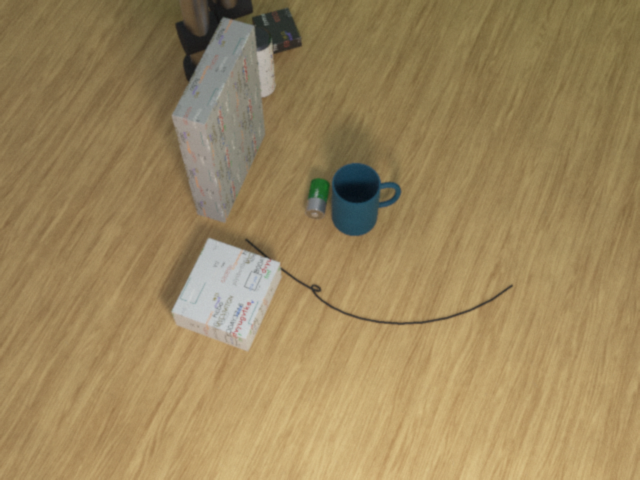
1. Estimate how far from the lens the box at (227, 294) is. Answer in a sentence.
That's 1.32 m.
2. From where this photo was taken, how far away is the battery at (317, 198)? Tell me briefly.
Looks like 1.43 m.
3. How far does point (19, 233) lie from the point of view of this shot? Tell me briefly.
1.43 m from the camera.
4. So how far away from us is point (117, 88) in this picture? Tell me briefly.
About 1.57 m from the camera.
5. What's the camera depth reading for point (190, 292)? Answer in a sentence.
Point (190, 292) sits about 1.32 m away.
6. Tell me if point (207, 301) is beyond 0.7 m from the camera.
yep
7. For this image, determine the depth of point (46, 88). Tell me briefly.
Roughly 1.57 m from the viewpoint.
